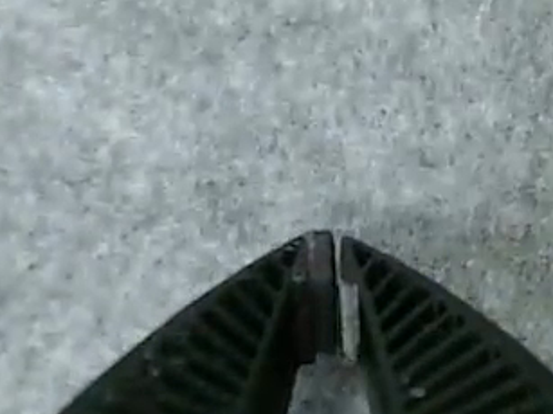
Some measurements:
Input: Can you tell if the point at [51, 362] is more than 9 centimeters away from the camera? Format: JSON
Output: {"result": true}
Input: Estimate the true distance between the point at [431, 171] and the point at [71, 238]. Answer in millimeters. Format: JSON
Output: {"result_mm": 58}
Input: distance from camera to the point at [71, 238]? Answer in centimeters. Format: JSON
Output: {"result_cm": 13.3}
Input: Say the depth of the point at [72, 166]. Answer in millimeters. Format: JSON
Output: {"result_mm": 133}
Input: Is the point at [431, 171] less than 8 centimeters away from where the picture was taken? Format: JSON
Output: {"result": false}
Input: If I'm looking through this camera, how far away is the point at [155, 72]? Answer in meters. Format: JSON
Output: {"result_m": 0.132}
